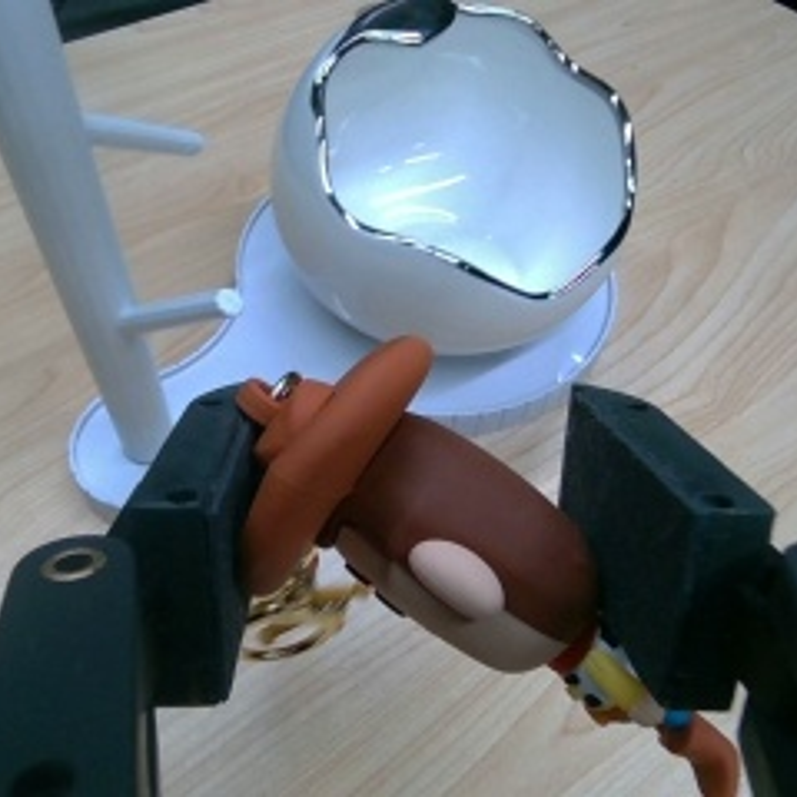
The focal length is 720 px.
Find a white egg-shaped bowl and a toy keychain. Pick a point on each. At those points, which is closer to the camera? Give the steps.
White egg-shaped bowl: pixel (456, 144), depth: about 30.7 cm
Toy keychain: pixel (383, 489), depth: about 8.9 cm
Compare the depths: 8.9 < 30.7
Closer: toy keychain
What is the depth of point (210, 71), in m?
0.427
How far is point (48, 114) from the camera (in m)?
0.152
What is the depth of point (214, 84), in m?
0.418
